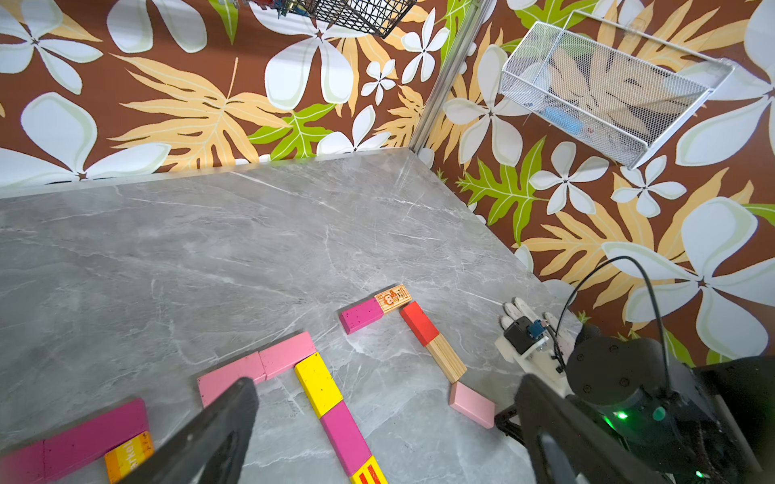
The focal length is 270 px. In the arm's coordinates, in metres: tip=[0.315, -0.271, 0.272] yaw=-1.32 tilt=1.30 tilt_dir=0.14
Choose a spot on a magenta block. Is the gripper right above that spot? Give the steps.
Magenta block: at (340, 427)
Spot straight below the gripper: below the picture
Offset right in the picture ~ 0.041 m
Offset up in the picture ~ 0.047 m
Picture right, in the arm's axes = (cos(yaw), sin(yaw)) = (cos(-1.32), sin(-1.32)) = (0.248, -0.969)
Picture up, in the arm's axes = (-sin(yaw), cos(yaw)) = (0.969, 0.248)
Move = offset right * picture right + offset up * picture up = 0.041 * (0.248, -0.969) + 0.047 * (0.969, 0.248) = (0.056, -0.028) m
Goal = tip + move = (0.315, -0.271) + (0.056, -0.028) = (0.371, -0.299) m
Length of the move = sqrt(0.056**2 + (-0.028)**2) = 0.063 m
Lined up (within 0.02 m)? 0.063 >= 0.02, so no
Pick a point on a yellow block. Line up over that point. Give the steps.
Yellow block: at (319, 384)
Spot straight below the gripper: below the picture
Offset right in the picture ~ 0.011 m
Offset up in the picture ~ 0.085 m
Picture right, in the arm's axes = (cos(yaw), sin(yaw)) = (cos(-1.32), sin(-1.32)) = (0.248, -0.969)
Picture up, in the arm's axes = (-sin(yaw), cos(yaw)) = (0.969, 0.248)
Move = offset right * picture right + offset up * picture up = 0.011 * (0.248, -0.969) + 0.085 * (0.969, 0.248) = (0.085, 0.010) m
Goal = tip + move = (0.315, -0.271) + (0.085, 0.010) = (0.400, -0.261) m
Length of the move = sqrt(0.085**2 + 0.010**2) = 0.086 m
Lined up before the move (within 0.02 m)? 0.086 >= 0.02, so no
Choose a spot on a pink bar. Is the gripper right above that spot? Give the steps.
Pink bar: at (248, 367)
Spot straight below the gripper: below the picture
Offset right in the picture ~ -0.068 m
Offset up in the picture ~ 0.092 m
Picture right, in the arm's axes = (cos(yaw), sin(yaw)) = (cos(-1.32), sin(-1.32)) = (0.248, -0.969)
Picture up, in the arm's axes = (-sin(yaw), cos(yaw)) = (0.969, 0.248)
Move = offset right * picture right + offset up * picture up = -0.068 * (0.248, -0.969) + 0.092 * (0.969, 0.248) = (0.072, 0.089) m
Goal = tip + move = (0.315, -0.271) + (0.072, 0.089) = (0.387, -0.182) m
Length of the move = sqrt(0.072**2 + 0.089**2) = 0.114 m
Lined up (within 0.02 m)? 0.114 >= 0.02, so no
